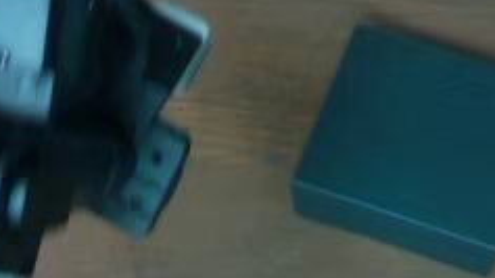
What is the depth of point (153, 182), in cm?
56.2
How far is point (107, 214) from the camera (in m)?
0.568
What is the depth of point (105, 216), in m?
0.568
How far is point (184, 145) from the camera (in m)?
0.557
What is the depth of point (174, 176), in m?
0.560
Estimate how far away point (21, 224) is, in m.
0.399
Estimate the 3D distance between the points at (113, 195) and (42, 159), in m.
0.163
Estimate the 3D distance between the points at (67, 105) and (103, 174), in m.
0.043
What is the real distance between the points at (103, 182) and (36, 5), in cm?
11.7
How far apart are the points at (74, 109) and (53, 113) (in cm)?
7.7
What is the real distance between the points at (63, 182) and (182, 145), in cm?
13.1
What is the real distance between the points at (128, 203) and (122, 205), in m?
0.004
